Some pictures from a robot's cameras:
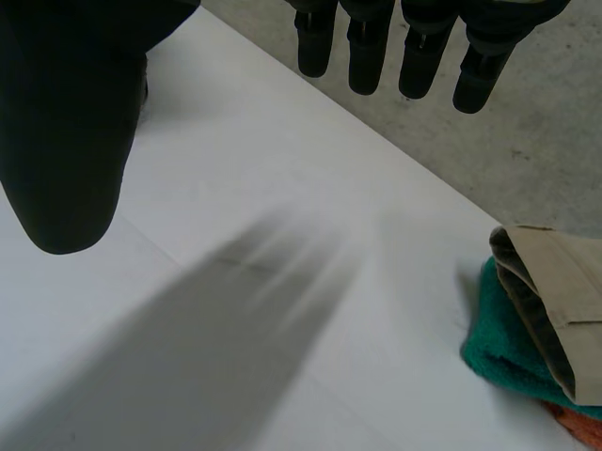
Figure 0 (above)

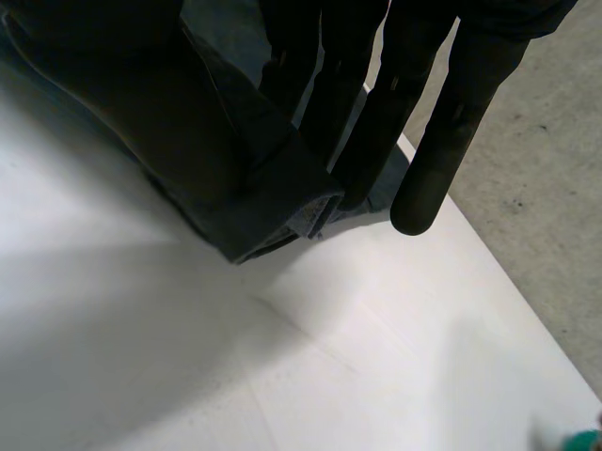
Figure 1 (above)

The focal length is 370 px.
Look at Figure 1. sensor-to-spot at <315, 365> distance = 20.4 cm
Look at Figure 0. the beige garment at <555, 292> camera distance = 27.6 cm
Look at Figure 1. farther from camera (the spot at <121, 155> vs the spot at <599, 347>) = the spot at <599, 347>
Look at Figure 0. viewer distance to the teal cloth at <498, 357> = 30.3 cm
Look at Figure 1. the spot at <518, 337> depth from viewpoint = 43.3 cm
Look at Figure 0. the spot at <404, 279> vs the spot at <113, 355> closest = the spot at <113, 355>
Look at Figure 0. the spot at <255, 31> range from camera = 66.6 cm
